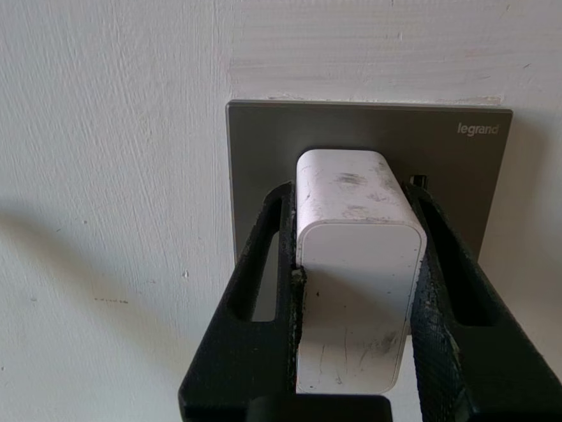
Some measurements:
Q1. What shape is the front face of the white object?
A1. Rectangle with rounded corners

Q2. How far off is the adapter at pixel (357, 237) from whoever took this picture (m)? Digits only.
A2. 0.093

Q3. what is distance of the wall socket at pixel (458, 166) to the camera
I need it in m. Digits only.
A3. 0.134

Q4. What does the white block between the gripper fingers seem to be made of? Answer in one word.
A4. Plastic

Q5. Find the real distance, not the image one, between the wall socket at pixel (458, 166) and the adapter at pixel (357, 237). I need it in m. Digits only.
A5. 0.062

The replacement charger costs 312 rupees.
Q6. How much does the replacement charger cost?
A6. 312 rupees

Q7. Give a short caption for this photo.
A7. Gripper holding a plugged-in white adapter

